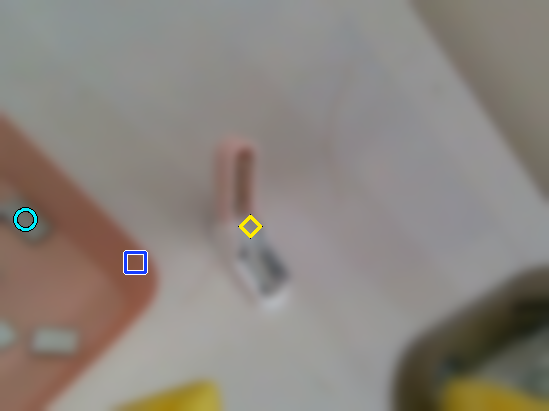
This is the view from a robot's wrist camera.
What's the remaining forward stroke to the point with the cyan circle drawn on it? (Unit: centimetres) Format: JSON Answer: {"result_cm": 15.2}
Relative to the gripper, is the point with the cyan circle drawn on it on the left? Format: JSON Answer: {"result": true}
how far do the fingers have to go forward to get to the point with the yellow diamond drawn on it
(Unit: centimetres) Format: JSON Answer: {"result_cm": 20.5}
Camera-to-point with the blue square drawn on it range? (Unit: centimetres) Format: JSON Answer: {"result_cm": 24.3}
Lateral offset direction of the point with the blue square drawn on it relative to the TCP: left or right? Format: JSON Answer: {"result": "left"}
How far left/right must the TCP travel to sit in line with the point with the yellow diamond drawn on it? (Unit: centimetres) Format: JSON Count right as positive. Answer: {"right_cm": -5.1}
